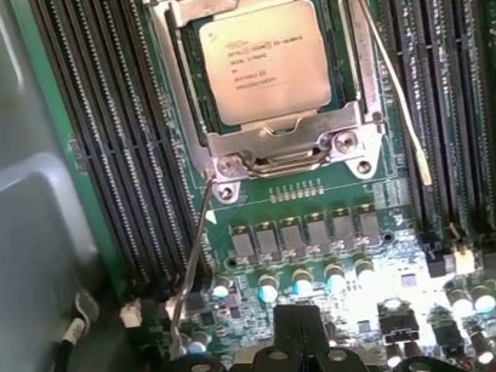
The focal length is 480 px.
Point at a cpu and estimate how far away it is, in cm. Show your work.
Position in the image: (263, 57)
Edges: (206, 74), (323, 47)
Apparent size = √((323 − 206)² + (74 − 47)²) = 120 px
Physical size ≈ 4.3 cm
Depth = focal length × physical size ÷ apparent size = 480 × 4.3 ÷ 120 = 17.2 cm
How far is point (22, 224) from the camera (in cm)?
17.1
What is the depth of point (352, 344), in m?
0.213
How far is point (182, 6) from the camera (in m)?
0.168
